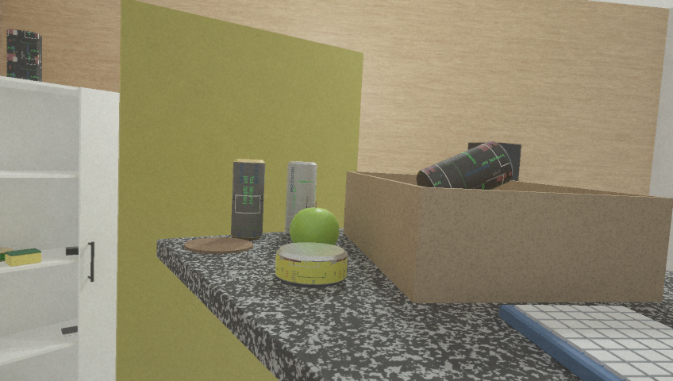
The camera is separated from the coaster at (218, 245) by 64.5 centimeters.
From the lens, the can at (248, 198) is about 70.8 centimeters away.
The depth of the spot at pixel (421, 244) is 43.9 centimeters.
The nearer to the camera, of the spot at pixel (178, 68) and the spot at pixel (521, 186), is the spot at pixel (521, 186).
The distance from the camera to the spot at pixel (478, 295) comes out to 45.5 centimeters.
